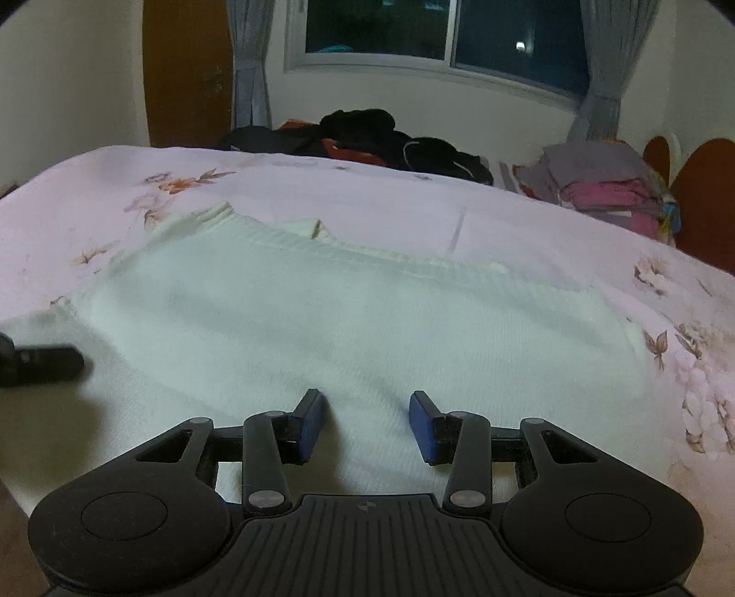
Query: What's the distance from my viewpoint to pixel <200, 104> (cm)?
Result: 168.6 cm.
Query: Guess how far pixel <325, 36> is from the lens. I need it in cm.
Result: 139.9 cm.
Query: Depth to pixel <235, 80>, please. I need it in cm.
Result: 145.3 cm.
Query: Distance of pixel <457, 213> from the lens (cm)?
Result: 32.5 cm.
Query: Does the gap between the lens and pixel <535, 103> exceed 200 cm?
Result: No.
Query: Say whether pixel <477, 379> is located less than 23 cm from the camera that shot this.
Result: Yes.
